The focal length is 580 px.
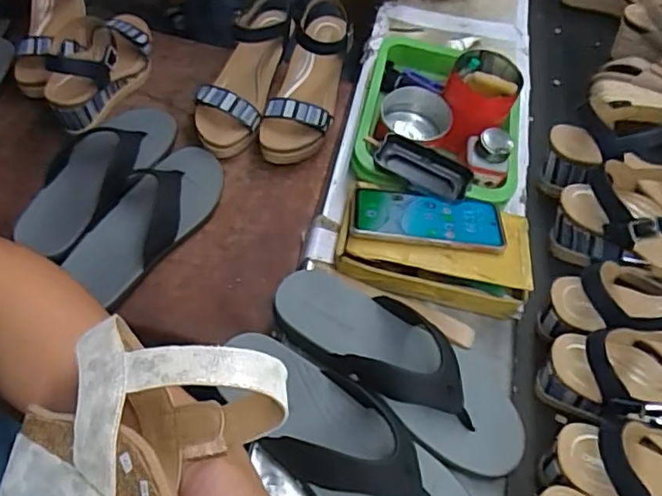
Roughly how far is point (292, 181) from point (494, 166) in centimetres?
26.7

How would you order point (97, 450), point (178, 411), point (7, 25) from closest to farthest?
point (97, 450) < point (178, 411) < point (7, 25)

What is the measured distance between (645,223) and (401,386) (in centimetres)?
32.0

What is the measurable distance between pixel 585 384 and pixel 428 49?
1.669 ft

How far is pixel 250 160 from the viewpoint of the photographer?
805 mm

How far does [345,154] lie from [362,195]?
0.12 m

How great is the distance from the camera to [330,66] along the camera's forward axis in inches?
33.79

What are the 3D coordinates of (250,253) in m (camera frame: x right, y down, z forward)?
(-0.103, 0.006, 0.725)

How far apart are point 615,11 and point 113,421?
111.2 cm

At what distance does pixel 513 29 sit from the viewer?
97.2 cm

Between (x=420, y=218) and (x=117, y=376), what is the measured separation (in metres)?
0.46

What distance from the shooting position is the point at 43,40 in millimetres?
797

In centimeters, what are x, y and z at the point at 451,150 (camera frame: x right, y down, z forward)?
(15.3, -12.7, 75.7)

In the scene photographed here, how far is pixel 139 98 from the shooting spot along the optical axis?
863 millimetres

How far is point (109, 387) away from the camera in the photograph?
0.829 ft

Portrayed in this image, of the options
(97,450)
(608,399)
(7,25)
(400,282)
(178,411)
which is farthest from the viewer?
(7,25)

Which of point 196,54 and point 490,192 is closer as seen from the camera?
point 490,192

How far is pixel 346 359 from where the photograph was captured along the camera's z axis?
56.1 centimetres

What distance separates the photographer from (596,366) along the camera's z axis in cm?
56.1

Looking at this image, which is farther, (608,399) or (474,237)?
(474,237)

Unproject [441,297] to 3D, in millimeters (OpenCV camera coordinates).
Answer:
(120, 53, 654)

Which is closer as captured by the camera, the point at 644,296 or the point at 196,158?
the point at 644,296

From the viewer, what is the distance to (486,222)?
66.8cm
